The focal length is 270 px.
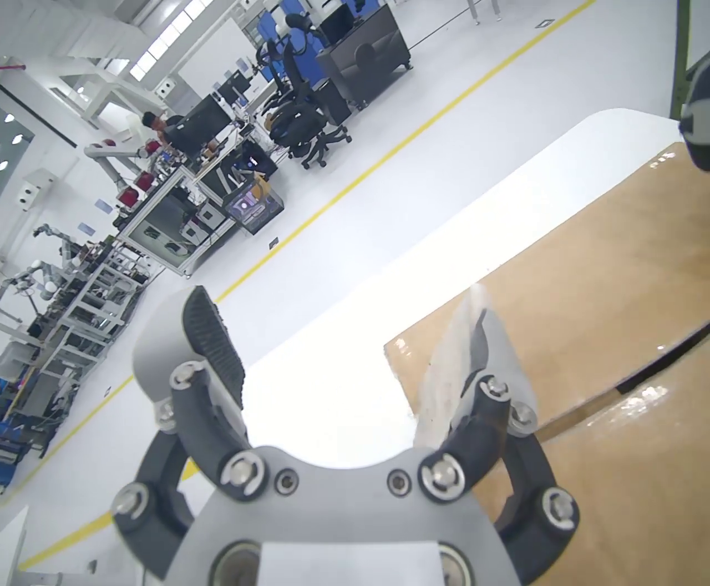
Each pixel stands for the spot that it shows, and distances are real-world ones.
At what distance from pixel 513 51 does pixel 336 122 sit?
6.337ft

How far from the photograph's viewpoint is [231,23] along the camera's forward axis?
503.9 cm

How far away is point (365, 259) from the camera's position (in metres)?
1.598

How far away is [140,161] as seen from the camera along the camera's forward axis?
340.5cm

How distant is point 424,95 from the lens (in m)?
2.420

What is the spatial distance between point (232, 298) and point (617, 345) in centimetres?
247.3

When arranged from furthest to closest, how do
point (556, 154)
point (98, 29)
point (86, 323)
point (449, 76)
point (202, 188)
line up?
point (98, 29)
point (86, 323)
point (202, 188)
point (449, 76)
point (556, 154)

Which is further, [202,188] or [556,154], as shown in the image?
[202,188]

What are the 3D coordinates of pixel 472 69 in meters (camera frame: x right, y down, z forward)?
(1.113, -1.979, 2.189)

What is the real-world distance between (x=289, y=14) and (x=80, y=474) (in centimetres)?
498.2

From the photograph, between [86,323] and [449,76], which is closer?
[449,76]

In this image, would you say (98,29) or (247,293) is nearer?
(247,293)

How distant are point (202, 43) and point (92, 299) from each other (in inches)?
226.24

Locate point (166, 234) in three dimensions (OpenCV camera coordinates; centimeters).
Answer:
(-214.1, -73.4, 309.1)

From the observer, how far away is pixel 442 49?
9.378ft

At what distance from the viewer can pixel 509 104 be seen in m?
1.651

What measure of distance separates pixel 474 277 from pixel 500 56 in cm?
276.5

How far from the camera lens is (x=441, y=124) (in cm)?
196.5

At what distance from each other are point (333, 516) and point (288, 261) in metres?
2.131

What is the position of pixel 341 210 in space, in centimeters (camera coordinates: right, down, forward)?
(-2.9, -67.9, 209.8)

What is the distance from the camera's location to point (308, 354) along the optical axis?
21.51 inches

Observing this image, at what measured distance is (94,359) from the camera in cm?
371.2

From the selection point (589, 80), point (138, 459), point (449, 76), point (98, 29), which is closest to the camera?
point (589, 80)
